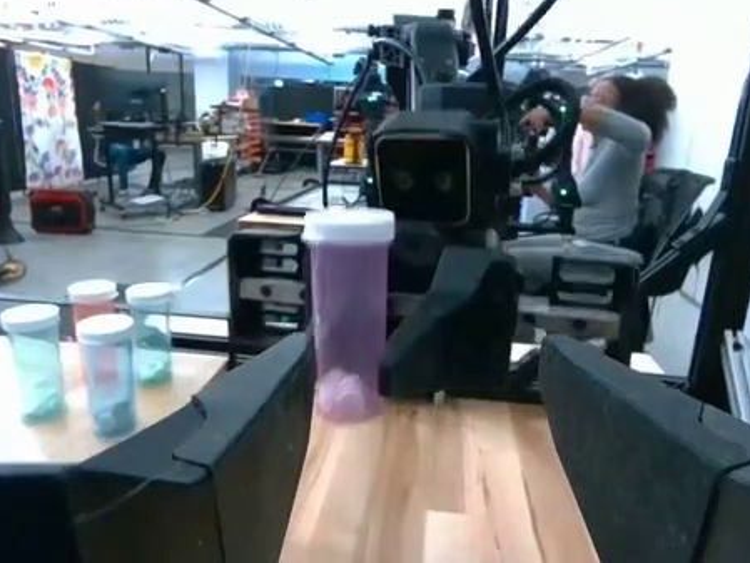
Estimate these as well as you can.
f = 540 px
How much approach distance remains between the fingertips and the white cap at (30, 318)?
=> roughly 16.6cm
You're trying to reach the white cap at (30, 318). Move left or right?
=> left
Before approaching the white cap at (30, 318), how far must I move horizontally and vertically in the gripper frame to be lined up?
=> left 20.5cm and down 7.0cm
